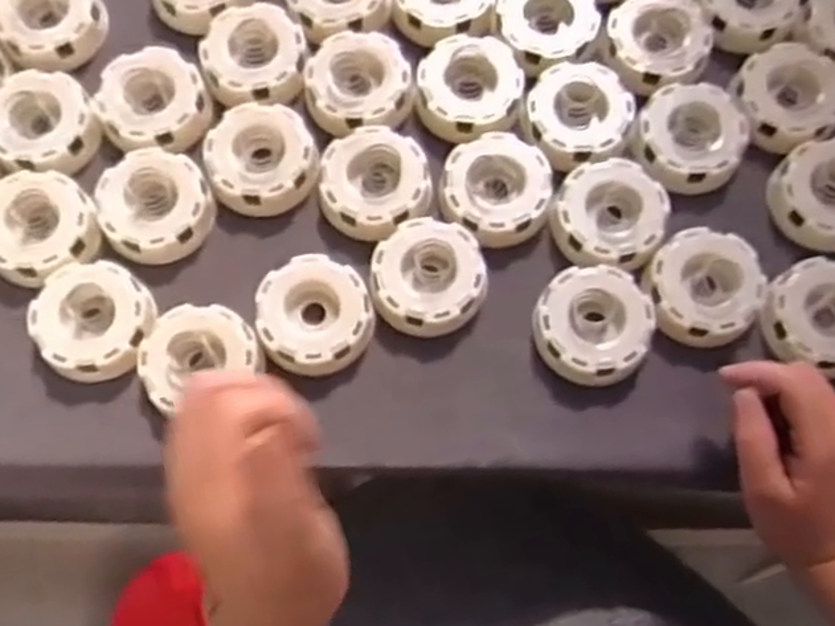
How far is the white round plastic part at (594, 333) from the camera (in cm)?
50.2
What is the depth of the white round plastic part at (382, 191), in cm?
52.4
